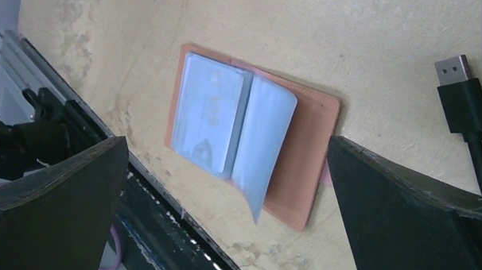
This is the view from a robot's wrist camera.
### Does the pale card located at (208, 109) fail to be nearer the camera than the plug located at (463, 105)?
yes

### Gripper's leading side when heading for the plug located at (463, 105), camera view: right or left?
right

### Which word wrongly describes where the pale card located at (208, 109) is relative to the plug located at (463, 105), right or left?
right

